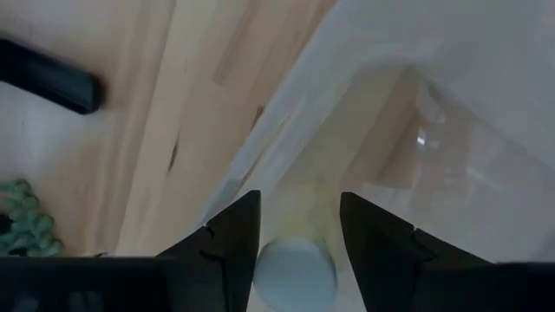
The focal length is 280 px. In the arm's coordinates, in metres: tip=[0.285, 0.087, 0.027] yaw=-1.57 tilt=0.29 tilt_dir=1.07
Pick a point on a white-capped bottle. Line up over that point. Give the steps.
White-capped bottle: at (295, 270)
Where the gripper would land: (305, 207)
Error right in the image ≈ 0.001 m
Error up in the image ≈ -0.010 m
Image right, in the arm's axes = (cos(yaw), sin(yaw)) = (cos(-1.57), sin(-1.57)) = (0.001, -1.000)
Image up, in the arm's axes = (-sin(yaw), cos(yaw)) = (1.000, 0.001)
Move = error right × image right + error up × image up = 0.001 × (0.001, -1.000) + (-0.010) × (1.000, 0.001) = (-0.010, -0.001) m
Goal = tip + move = (0.285, 0.087) + (-0.010, -0.001) = (0.275, 0.086) m
Length of the move = √((-0.010)² + (-0.001)²) = 0.010 m
Already lined up (within 0.02 m)? 0.010 < 0.02, so yes
